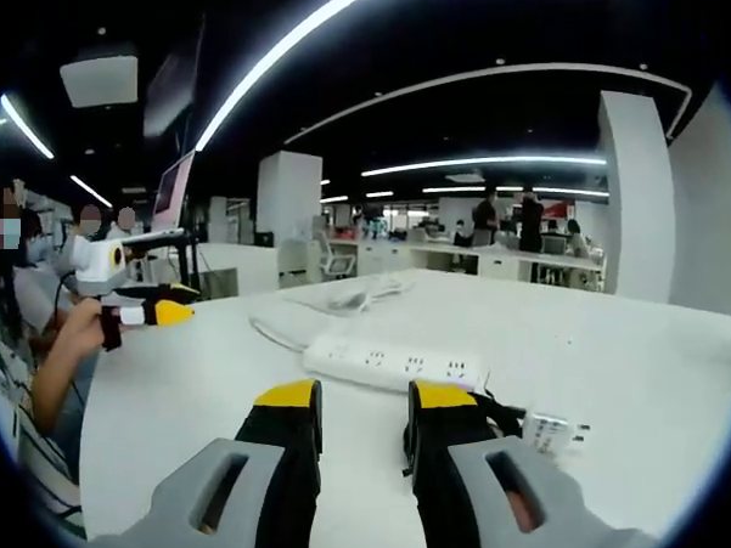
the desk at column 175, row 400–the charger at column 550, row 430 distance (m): 0.36
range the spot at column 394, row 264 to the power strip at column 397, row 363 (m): 2.67
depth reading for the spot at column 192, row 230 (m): 1.39
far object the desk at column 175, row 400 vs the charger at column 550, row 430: desk
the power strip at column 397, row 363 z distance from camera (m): 0.27
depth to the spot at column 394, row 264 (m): 2.92
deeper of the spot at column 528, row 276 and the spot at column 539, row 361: spot at column 528, row 276
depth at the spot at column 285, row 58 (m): 1.93
